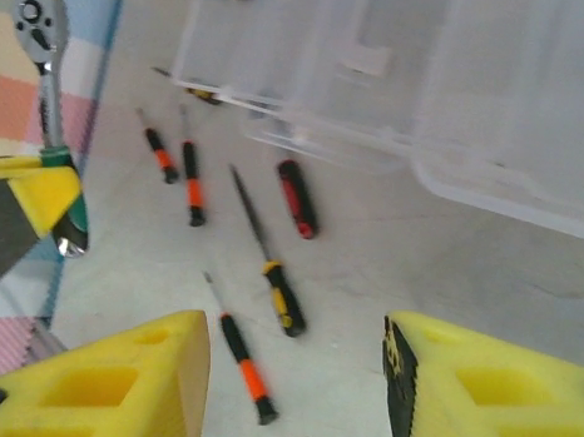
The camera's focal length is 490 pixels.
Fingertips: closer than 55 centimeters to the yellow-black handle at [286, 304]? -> yes
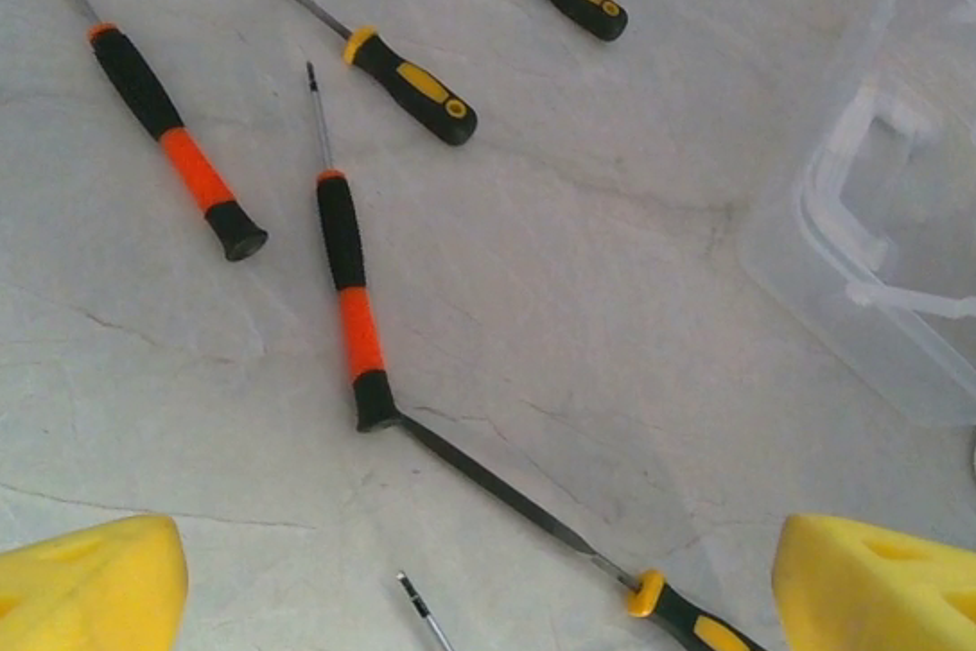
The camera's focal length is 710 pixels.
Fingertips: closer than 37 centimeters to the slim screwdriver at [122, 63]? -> yes
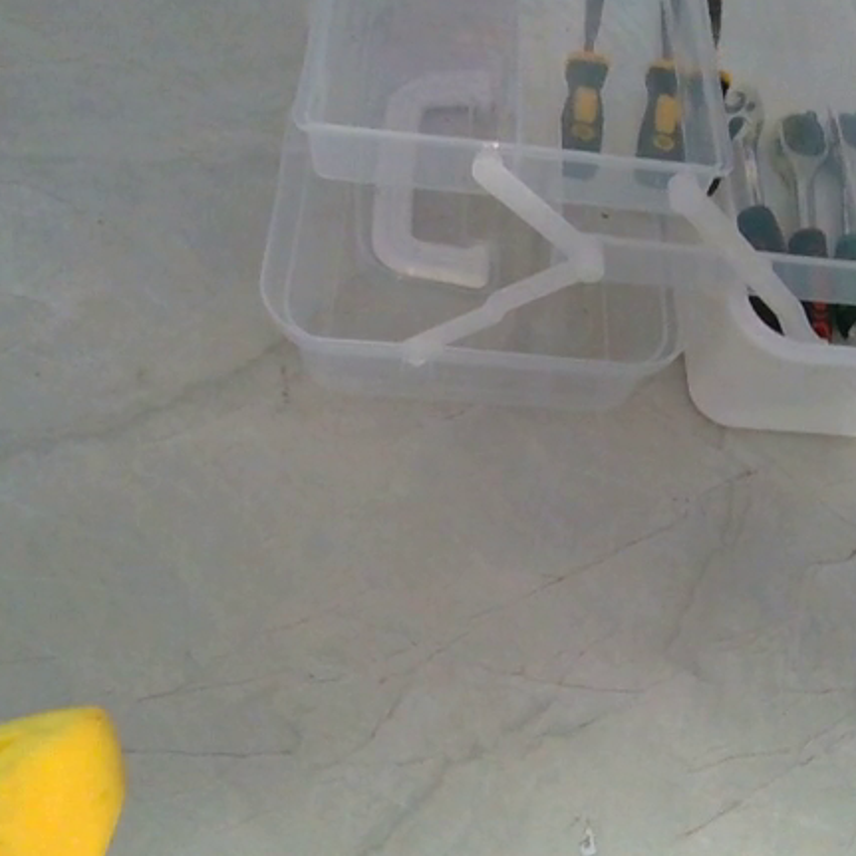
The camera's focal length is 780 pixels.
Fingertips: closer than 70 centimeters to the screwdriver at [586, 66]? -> yes
